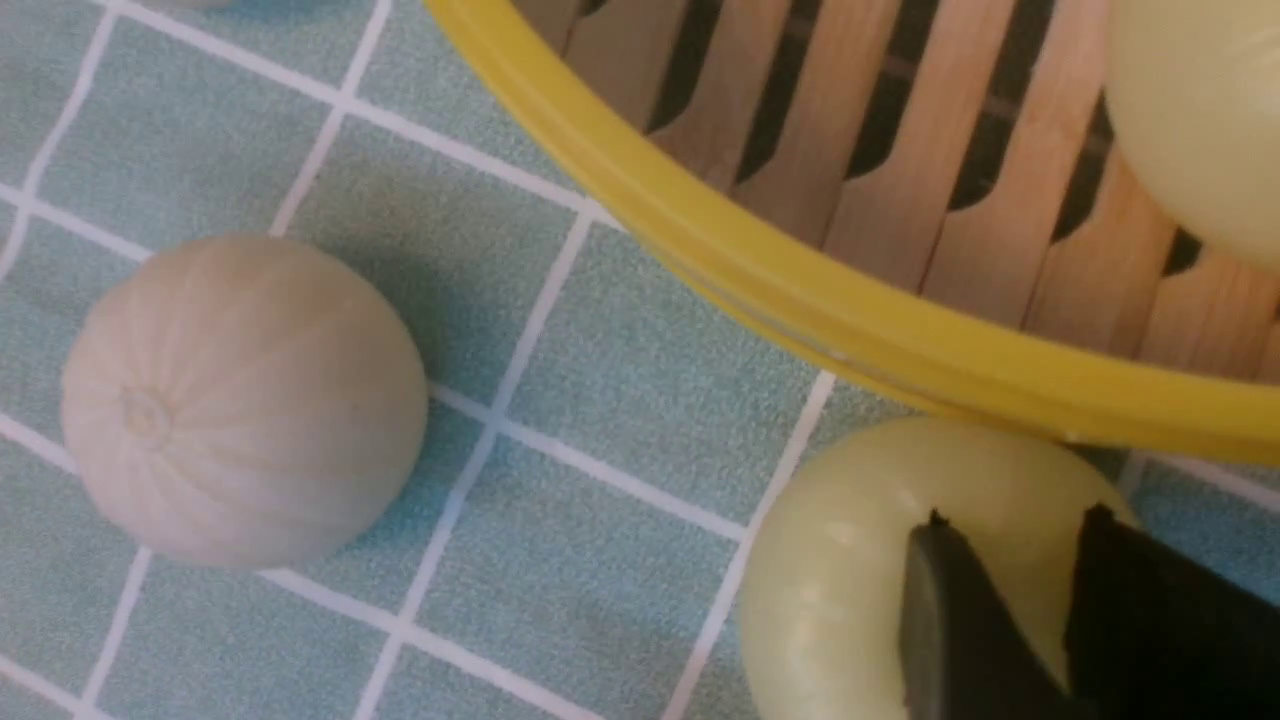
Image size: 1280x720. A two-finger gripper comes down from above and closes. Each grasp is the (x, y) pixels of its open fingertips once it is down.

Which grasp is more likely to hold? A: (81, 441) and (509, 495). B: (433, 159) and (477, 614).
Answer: A

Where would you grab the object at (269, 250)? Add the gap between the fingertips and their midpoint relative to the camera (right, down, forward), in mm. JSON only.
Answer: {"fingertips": [[275, 176], [309, 621]], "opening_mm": 73, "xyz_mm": [-60, 4, 150]}

